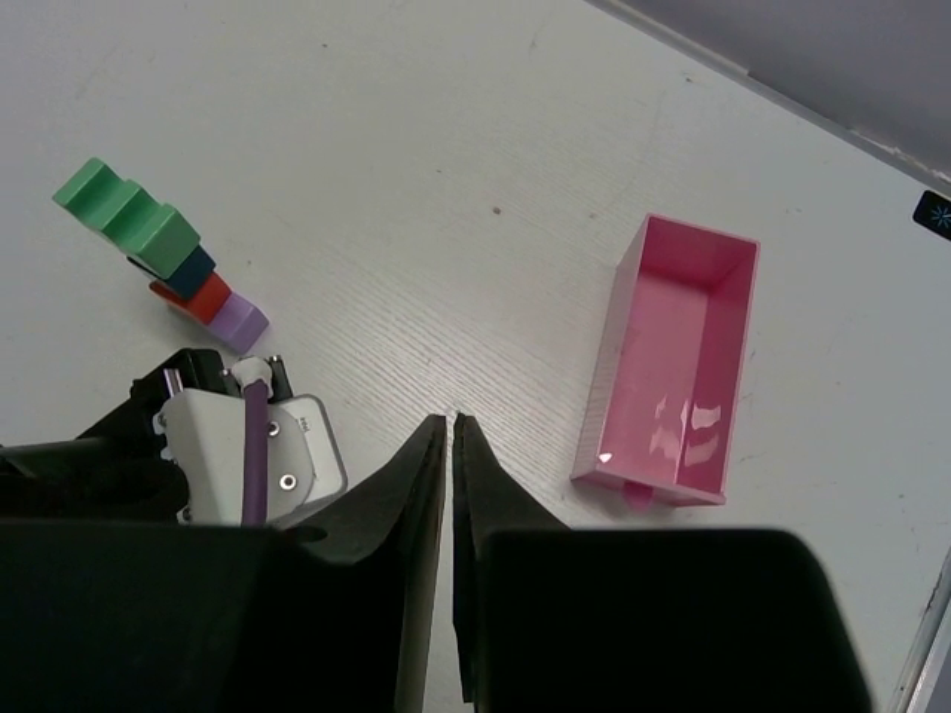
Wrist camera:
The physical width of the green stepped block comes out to 1.2 inches.
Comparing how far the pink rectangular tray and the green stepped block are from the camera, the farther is the pink rectangular tray.
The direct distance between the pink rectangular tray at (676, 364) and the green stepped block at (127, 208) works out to 13.8 inches.
